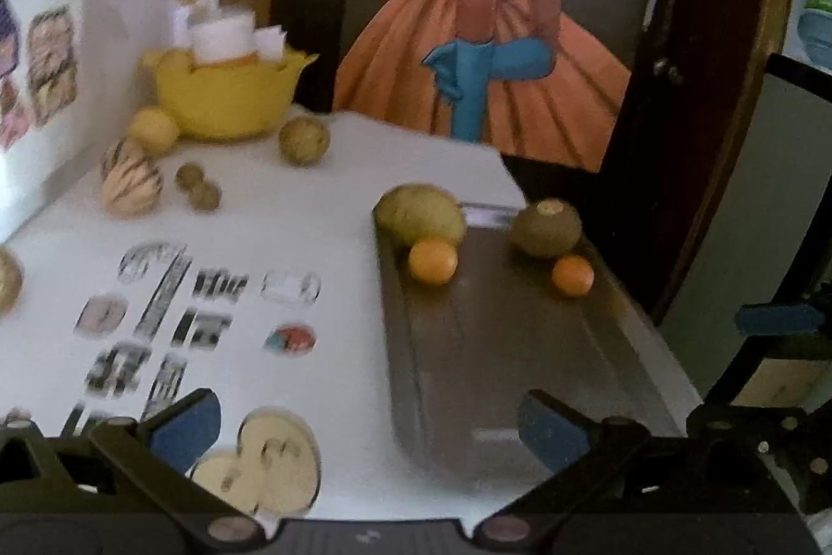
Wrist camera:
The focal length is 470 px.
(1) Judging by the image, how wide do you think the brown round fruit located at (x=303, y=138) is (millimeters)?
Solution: 55 mm.
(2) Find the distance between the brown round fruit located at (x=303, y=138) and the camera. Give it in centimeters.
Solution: 47 cm.
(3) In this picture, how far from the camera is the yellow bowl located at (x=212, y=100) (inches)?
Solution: 18 in.
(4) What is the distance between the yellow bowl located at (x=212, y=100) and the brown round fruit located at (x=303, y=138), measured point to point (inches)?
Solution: 5 in.
